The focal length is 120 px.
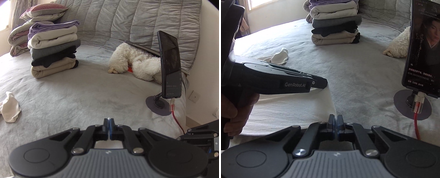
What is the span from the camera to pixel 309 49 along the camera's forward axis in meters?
0.46

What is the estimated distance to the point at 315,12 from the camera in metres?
0.39

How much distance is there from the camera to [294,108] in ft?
0.65

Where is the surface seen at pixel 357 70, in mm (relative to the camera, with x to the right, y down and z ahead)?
(69, -47, 300)

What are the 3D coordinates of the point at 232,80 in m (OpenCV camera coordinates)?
(-0.091, -0.007, 0.085)

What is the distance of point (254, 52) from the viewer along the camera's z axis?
574 millimetres

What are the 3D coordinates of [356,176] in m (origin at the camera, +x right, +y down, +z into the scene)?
(0.010, 0.037, 0.041)

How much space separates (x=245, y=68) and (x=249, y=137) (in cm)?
13.5

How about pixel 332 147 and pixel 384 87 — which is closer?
pixel 332 147

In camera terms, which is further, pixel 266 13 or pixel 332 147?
pixel 266 13

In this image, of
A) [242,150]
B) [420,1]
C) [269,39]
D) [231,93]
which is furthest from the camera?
[269,39]

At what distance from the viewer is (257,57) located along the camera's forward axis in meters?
0.50

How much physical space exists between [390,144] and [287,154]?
58 millimetres

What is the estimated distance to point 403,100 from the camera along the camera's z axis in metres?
0.21

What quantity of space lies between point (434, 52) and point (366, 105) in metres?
0.15

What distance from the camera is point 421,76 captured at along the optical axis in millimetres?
146

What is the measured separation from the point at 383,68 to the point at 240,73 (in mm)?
305

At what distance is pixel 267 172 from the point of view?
0.04 metres

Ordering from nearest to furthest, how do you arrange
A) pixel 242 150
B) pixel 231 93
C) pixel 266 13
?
pixel 242 150, pixel 231 93, pixel 266 13

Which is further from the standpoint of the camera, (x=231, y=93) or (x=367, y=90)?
(x=367, y=90)

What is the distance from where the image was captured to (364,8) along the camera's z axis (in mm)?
911

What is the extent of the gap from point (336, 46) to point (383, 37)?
22.9 centimetres

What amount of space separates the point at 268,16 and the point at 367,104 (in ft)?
9.37
